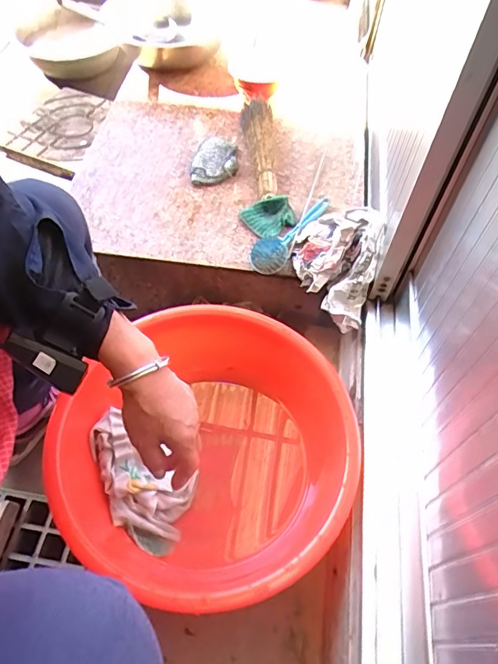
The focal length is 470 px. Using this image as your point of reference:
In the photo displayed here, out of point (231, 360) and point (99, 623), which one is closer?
point (99, 623)

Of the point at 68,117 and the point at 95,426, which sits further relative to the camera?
the point at 68,117

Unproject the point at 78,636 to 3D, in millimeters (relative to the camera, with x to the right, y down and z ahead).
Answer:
(-73, 131, 205)

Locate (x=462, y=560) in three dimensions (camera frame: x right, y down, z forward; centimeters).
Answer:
(17.1, 18.3, 38.3)

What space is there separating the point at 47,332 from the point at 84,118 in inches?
41.97

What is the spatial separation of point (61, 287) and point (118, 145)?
600 mm

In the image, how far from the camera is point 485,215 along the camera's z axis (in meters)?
0.455

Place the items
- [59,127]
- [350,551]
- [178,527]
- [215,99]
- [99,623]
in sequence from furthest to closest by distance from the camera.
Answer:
1. [59,127]
2. [215,99]
3. [178,527]
4. [350,551]
5. [99,623]

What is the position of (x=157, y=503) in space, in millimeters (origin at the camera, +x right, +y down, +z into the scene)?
(-116, 216, 600)

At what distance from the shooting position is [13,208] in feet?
1.277

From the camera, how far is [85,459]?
60.7 centimetres

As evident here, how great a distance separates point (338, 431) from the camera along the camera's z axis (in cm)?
61.1

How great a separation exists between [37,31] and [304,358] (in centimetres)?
152.5

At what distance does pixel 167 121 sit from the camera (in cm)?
93.4

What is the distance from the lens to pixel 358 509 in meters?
0.560

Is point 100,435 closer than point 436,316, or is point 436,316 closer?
point 436,316

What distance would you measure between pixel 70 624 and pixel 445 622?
0.318 metres

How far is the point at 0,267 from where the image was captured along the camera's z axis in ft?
1.225

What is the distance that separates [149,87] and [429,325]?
82.3 cm

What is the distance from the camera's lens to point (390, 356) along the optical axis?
27.62 inches

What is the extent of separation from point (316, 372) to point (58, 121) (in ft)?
3.409

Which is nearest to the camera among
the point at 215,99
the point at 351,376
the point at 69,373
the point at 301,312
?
the point at 69,373

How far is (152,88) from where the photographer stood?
1014mm
